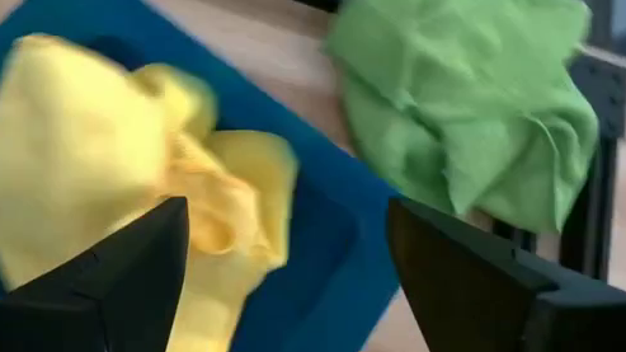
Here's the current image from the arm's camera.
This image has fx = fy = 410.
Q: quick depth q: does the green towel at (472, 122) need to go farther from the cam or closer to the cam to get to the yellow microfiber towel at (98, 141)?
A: closer
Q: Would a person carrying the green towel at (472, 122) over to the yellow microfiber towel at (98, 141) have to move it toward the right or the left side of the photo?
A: left
